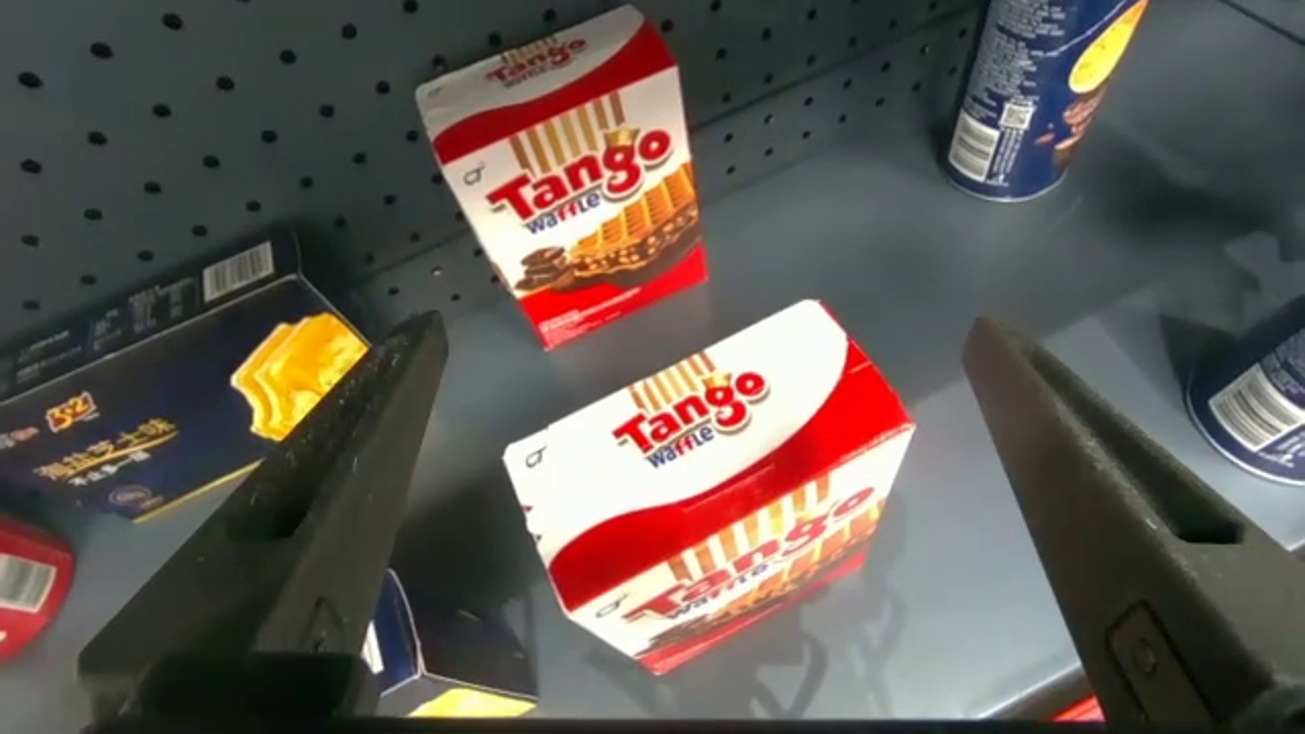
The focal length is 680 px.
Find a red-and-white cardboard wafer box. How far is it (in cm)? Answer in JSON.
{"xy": [704, 486], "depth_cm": 16.4}
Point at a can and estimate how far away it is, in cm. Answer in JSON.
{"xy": [1053, 41], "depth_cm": 28.5}
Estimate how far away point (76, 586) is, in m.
0.340
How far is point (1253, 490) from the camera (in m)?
0.275
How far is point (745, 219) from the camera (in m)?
0.389
